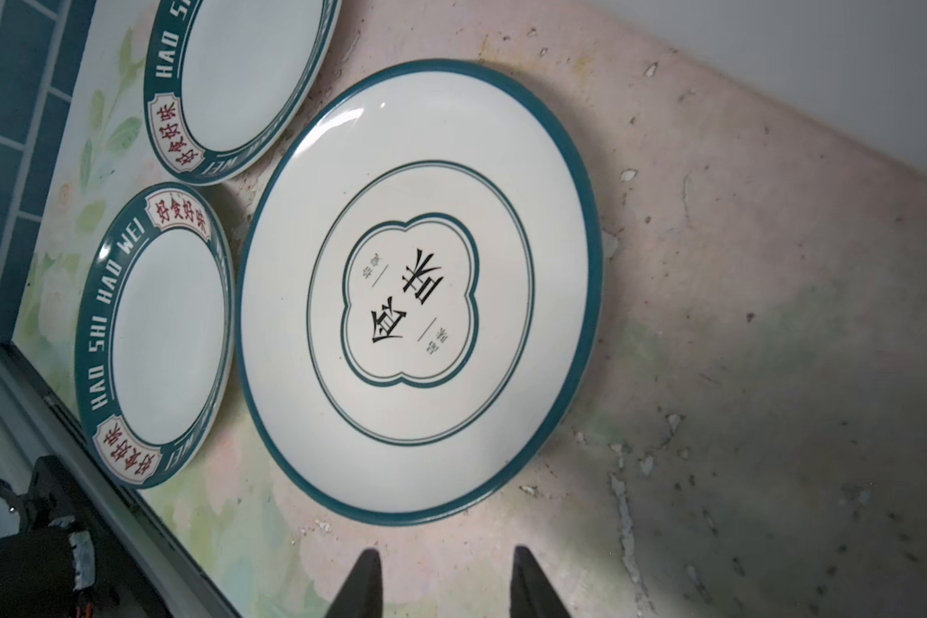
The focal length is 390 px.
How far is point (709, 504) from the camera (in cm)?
12.2
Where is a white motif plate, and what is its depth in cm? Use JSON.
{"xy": [420, 267], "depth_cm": 17.7}
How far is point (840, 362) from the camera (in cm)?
11.1
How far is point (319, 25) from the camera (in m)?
0.209
